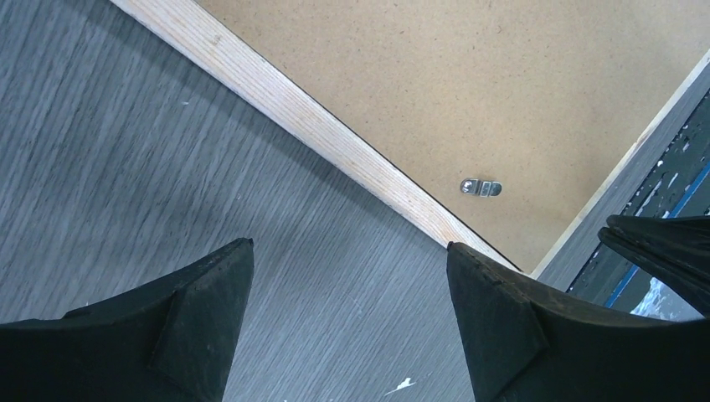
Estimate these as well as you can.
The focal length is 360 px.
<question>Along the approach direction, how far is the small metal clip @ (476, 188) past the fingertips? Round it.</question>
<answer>0.04 meters</answer>
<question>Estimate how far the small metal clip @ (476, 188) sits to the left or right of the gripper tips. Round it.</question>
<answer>right 0.06 meters</answer>
